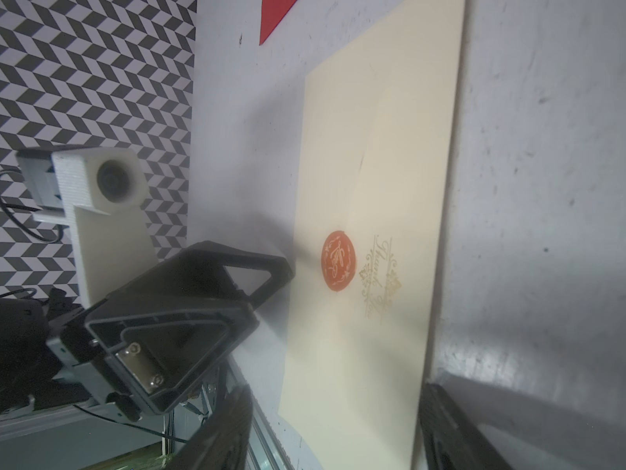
1. Estimate the distance from the camera to point [274, 209]. Measure in centimetres. Digits only.
20.0
2. depth of the round orange seal at [338, 261]
Measure in centimetres. Digits only.
13.5
3. Find the real distance, not the image one, between the round orange seal at [338, 261] and the envelope at [375, 163]. Measure in centimetres. Digits only.
4.8
4. Say the depth of point [153, 137]. Measure in centimetres. Digits only.
56.2
5. How much is the distance from point [571, 175] to point [52, 220] in centimetres? Digits only.
23.3
6. What distance separates point [571, 175] from the camera in centimetres? Digits only.
6.3
